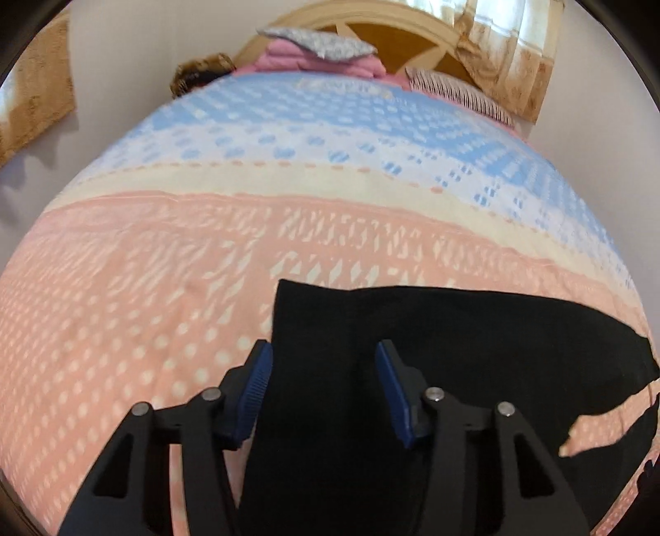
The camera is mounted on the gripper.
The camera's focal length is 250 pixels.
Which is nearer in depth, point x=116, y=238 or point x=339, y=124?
Point x=116, y=238

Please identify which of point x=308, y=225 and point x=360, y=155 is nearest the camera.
Point x=308, y=225

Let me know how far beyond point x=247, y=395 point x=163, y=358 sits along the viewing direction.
Approximately 6.0 centimetres

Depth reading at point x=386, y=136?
Approximately 37.9 centimetres

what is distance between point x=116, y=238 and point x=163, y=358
Approximately 15.4 centimetres

